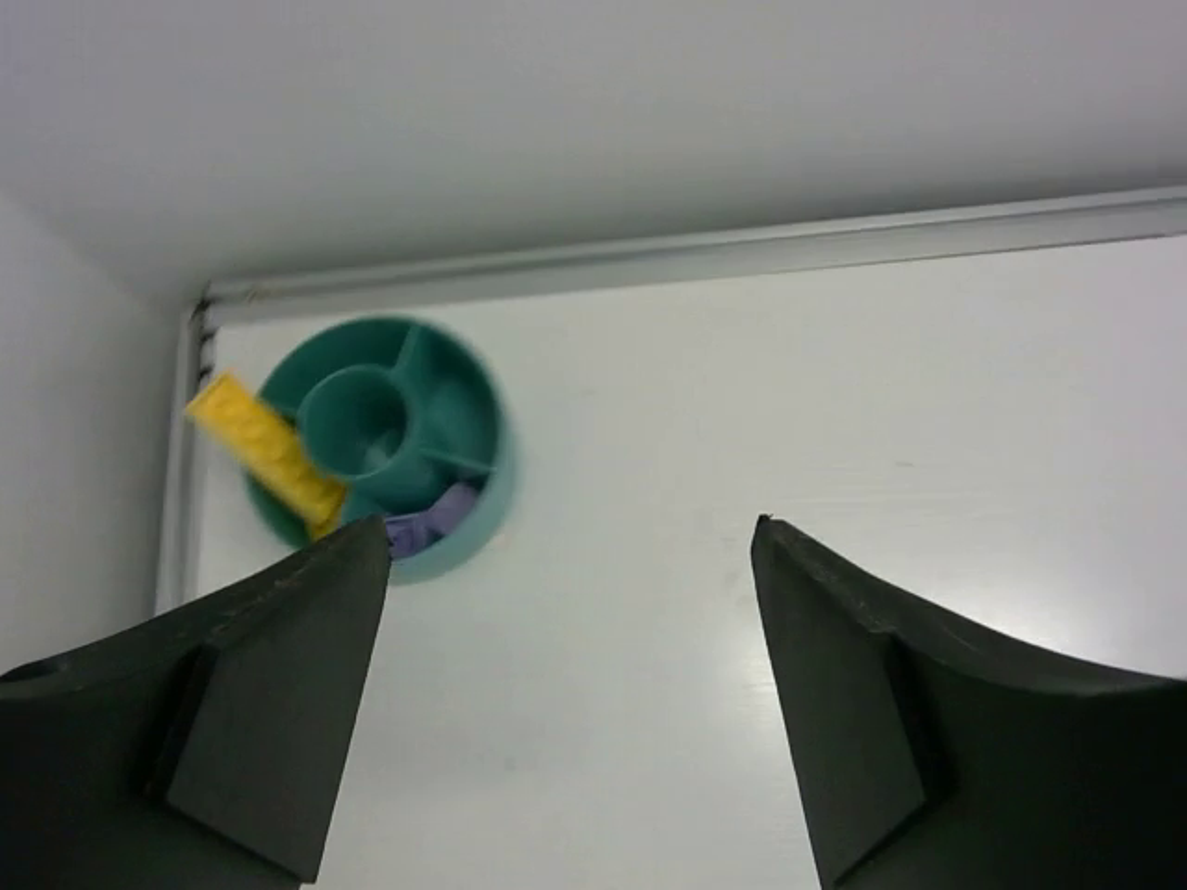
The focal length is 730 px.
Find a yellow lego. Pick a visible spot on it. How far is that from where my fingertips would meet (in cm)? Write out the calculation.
Where the fingertips would meet: pixel (567, 536), depth ~ 14.9 cm
Yellow lego: pixel (229, 412), depth ~ 38.7 cm
Ahead = object depth - fingertip depth = 38.7 - 14.9 = 23.8 cm
Right of the fingertips ~ -19.2 cm
Down from the fingertips ~ -3.6 cm
Total distance = sqrt(ahead**2 + right**2 + down**2) = sqrt(23.8**2 + (-19.2)**2 + (-3.6)**2) = 30.8 cm
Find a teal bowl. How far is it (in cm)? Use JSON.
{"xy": [459, 440], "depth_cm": 46.6}
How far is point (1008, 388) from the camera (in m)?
0.494
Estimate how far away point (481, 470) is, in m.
0.398
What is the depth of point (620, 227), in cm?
56.0
